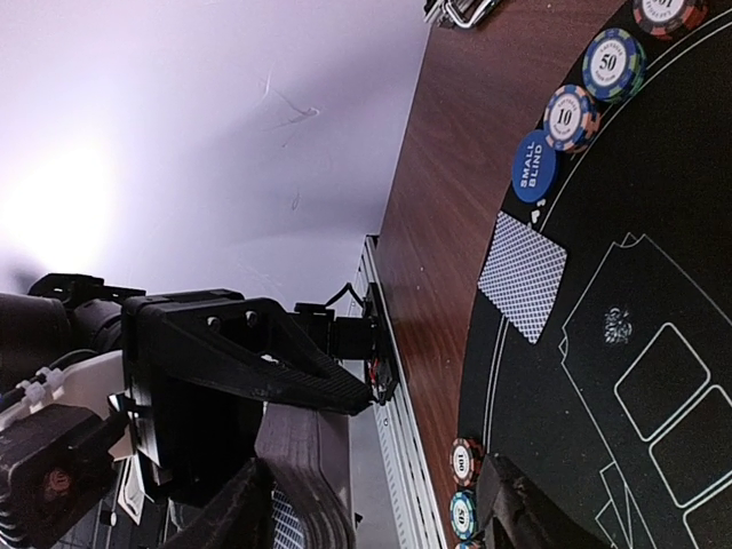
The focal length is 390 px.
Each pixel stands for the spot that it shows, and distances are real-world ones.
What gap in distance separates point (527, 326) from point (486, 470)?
0.509 ft

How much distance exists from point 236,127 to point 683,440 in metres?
0.636

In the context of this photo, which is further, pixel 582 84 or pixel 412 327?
pixel 412 327

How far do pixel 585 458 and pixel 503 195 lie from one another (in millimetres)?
191

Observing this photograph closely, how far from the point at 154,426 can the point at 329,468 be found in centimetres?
8.5

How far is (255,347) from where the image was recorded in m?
0.159

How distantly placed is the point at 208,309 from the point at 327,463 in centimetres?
8.0

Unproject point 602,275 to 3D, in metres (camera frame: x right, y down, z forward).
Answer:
(0.116, 0.002, 0.173)

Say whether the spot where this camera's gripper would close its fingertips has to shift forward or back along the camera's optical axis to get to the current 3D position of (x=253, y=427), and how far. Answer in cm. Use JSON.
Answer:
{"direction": "forward", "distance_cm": 8.7}

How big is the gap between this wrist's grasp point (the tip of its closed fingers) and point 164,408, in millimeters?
94

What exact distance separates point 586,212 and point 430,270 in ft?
0.756

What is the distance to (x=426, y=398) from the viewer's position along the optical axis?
0.386 m

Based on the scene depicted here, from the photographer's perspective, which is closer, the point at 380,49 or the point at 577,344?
the point at 577,344

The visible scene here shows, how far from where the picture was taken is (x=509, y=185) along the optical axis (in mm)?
263

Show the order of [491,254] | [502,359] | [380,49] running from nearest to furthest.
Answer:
[502,359] < [491,254] < [380,49]

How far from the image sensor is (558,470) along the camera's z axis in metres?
0.182

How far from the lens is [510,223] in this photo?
0.851ft

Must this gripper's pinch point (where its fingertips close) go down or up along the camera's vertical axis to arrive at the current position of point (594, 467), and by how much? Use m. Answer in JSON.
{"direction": "down", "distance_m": 0.044}

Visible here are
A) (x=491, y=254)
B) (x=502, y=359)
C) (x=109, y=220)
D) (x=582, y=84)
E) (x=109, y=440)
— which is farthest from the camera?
(x=109, y=220)

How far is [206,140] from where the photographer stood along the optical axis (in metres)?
0.562

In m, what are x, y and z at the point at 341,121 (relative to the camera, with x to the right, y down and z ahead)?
(-0.048, -0.235, 0.579)

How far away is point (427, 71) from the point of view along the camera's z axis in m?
0.457

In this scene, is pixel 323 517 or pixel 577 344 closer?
pixel 323 517

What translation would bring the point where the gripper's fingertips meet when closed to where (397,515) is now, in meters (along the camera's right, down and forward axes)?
(0.030, 0.247, 0.325)

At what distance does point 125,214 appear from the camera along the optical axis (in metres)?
0.612

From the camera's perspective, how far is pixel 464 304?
12.80 inches

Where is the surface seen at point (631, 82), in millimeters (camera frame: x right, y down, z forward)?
(124, -90, 141)
